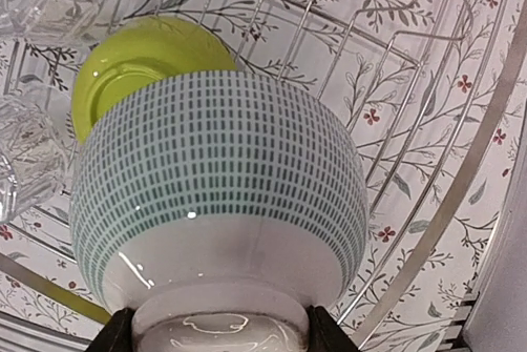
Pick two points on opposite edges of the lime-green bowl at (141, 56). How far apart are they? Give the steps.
Real size: about 9.1 cm
Edges: (73, 98), (209, 33)
Size in pixels = sqrt((209 - 73)^2 + (98 - 33)^2) = 151 px
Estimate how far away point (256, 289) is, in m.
0.076
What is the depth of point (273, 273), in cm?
8.0
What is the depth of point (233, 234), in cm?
8.0
